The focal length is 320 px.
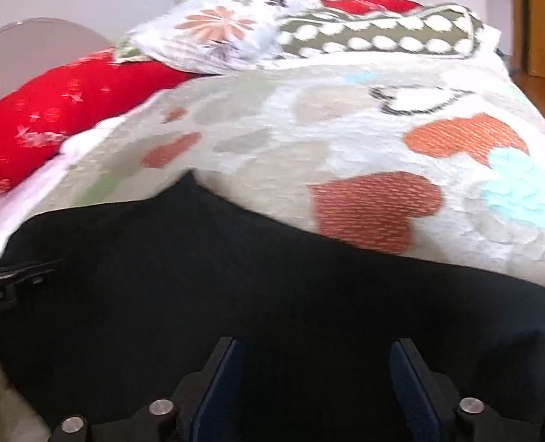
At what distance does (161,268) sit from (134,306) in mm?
30

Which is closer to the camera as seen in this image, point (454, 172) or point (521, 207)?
point (521, 207)

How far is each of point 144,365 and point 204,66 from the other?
67.4 centimetres

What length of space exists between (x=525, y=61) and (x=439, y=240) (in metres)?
2.677

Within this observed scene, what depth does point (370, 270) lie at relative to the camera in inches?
6.08

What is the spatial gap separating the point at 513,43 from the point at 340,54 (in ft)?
7.482

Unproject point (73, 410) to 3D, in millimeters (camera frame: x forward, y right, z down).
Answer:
(145, -128, 109)

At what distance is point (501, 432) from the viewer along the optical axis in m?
0.049

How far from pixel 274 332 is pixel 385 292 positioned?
2.20 inches

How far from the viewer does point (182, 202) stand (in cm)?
23.7

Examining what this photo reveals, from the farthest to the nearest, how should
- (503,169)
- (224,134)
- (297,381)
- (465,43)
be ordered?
(465,43) > (224,134) > (503,169) > (297,381)

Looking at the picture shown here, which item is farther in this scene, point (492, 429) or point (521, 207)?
point (521, 207)

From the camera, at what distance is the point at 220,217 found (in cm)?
21.4

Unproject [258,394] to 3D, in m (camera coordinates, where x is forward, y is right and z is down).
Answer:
(0.124, -0.008, 0.074)

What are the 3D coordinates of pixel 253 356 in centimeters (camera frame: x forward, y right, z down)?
(13.9, -1.0, 6.2)

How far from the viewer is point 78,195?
411 mm

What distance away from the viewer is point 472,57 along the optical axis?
463 mm

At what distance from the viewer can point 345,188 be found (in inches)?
9.04

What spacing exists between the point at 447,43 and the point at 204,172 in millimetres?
479

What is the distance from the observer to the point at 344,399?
113 mm

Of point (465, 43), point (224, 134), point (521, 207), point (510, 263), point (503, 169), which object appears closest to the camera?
point (510, 263)

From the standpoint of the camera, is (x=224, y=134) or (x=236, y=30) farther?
(x=236, y=30)

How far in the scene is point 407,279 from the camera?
0.466ft
